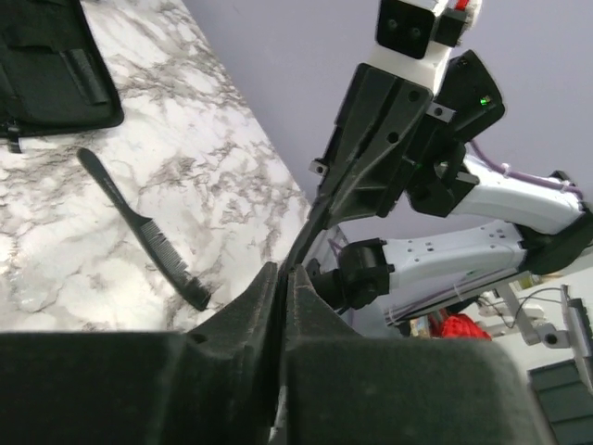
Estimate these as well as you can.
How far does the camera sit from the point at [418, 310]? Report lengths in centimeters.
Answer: Close to 87.6 cm.
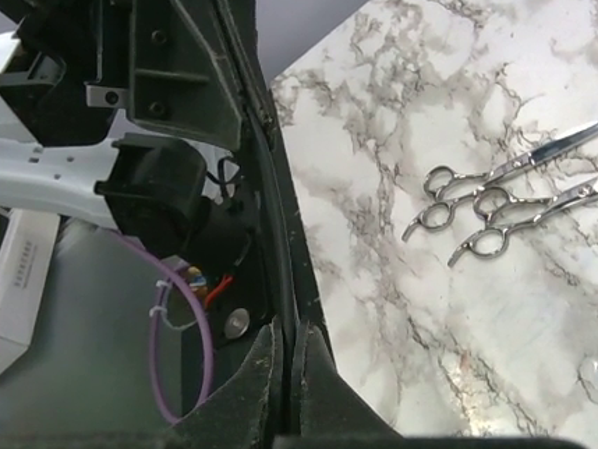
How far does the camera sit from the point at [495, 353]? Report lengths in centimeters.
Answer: Close to 32.6 cm.
